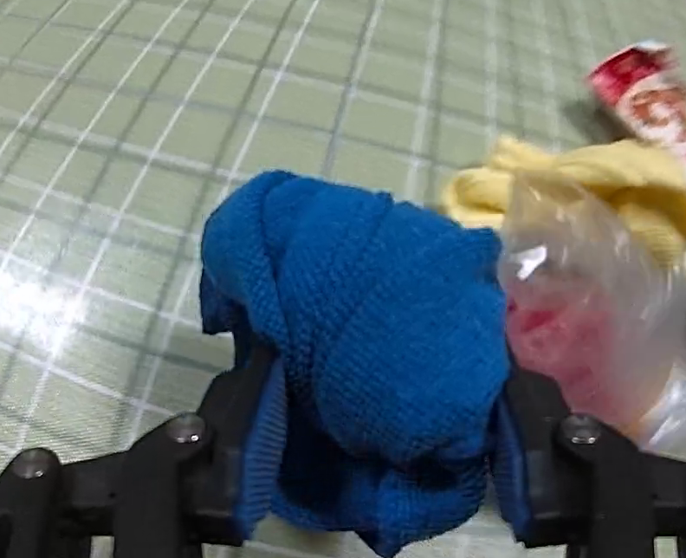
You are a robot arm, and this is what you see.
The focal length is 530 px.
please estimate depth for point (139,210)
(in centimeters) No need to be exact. 20 centimeters
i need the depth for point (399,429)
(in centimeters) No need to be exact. 9 centimeters
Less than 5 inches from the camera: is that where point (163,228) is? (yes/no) no
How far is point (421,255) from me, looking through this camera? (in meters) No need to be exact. 0.10 meters
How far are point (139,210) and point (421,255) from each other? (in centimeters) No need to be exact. 14 centimeters
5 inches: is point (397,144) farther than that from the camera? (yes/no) yes
